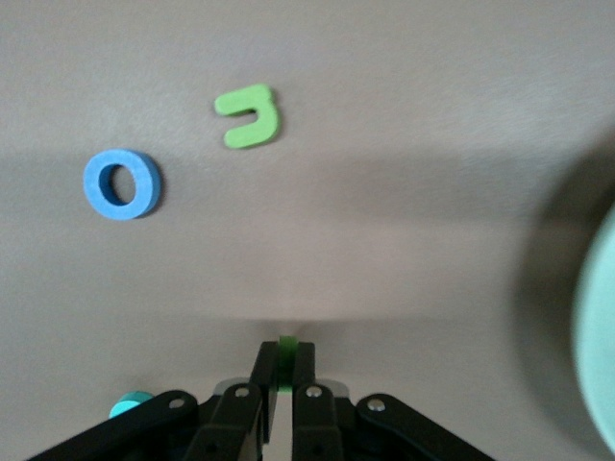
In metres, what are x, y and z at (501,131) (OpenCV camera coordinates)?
(0.081, -0.044, 0.157)

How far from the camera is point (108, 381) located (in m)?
0.193

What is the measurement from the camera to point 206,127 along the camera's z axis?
16.4 cm

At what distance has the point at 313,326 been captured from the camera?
18.0 cm

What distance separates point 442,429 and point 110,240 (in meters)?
0.161

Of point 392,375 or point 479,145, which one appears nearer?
point 479,145

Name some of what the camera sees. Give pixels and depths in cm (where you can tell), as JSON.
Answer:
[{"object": "teal letter", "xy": [131, 403]}, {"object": "green letter", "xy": [285, 347], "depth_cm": 16.6}]

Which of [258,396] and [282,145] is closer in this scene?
[258,396]

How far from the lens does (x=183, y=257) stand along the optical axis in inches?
6.96

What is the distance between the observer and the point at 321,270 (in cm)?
17.4

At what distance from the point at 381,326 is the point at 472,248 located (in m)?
0.055

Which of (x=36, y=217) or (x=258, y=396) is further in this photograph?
(x=36, y=217)

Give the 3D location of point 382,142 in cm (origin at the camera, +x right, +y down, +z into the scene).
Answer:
(3.1, -4.0, 16.1)

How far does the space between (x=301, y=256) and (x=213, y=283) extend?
0.044 metres

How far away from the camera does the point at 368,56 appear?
0.155 metres

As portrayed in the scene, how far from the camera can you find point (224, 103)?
15.5 centimetres

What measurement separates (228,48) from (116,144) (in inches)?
2.61

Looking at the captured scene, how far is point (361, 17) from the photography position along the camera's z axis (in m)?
0.152
